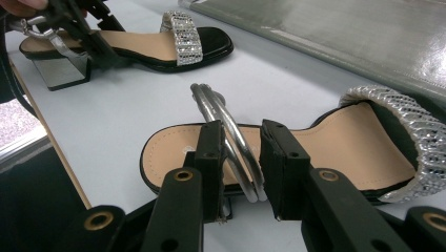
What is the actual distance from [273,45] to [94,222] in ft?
0.991

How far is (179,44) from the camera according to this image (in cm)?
26.6

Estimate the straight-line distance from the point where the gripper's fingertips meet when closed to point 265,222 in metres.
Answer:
0.083

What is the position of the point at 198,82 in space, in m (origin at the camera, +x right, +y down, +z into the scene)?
(-0.029, -0.051, 0.272)

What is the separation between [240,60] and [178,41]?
0.263ft

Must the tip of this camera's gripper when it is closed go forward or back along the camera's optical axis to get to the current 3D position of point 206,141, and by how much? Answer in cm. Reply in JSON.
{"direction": "back", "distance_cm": 2.7}

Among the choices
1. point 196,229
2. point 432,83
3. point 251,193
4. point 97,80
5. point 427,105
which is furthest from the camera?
point 97,80

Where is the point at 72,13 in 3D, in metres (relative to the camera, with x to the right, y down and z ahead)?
(-0.149, -0.112, 0.226)

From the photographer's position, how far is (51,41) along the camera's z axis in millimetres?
245

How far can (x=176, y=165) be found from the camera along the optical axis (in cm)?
13.7

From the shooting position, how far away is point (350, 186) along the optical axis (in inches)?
2.65

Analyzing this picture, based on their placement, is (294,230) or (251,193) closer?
(251,193)

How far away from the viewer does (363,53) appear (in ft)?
0.917

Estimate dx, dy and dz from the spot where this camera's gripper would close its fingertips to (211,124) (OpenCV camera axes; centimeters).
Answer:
(-1.4, -0.7, -1.2)

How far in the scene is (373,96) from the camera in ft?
0.568

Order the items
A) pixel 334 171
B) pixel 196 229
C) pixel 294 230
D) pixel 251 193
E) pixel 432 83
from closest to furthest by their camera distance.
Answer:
pixel 196 229 < pixel 334 171 < pixel 251 193 < pixel 294 230 < pixel 432 83

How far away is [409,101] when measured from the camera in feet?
0.533

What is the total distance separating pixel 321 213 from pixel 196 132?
0.102 meters

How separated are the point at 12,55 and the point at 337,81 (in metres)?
0.467

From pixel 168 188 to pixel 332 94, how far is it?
223mm

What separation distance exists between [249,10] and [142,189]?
332 mm

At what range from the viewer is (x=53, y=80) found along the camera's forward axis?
0.282 m

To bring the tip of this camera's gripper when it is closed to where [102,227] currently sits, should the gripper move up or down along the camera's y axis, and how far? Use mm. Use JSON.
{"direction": "down", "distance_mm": 18}

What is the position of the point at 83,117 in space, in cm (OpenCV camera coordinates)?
(-15.2, -0.8, 24.9)

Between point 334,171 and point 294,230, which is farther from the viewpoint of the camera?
point 294,230

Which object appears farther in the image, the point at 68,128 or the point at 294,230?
the point at 68,128

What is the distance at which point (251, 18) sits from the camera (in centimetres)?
36.2
